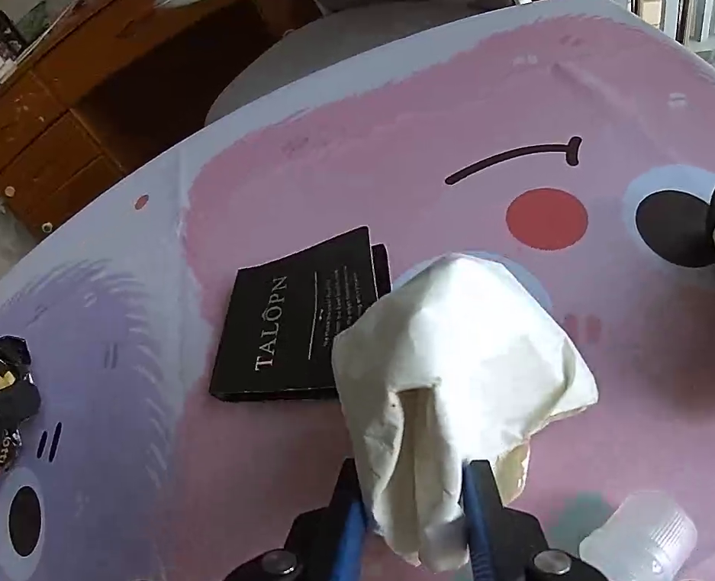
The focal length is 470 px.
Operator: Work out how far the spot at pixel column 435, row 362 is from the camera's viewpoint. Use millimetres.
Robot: 107 mm
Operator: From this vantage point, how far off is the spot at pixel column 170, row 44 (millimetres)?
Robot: 899 mm
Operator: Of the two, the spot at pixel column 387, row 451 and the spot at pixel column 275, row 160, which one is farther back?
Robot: the spot at pixel column 275, row 160
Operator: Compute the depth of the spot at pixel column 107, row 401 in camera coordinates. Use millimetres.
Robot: 207 mm
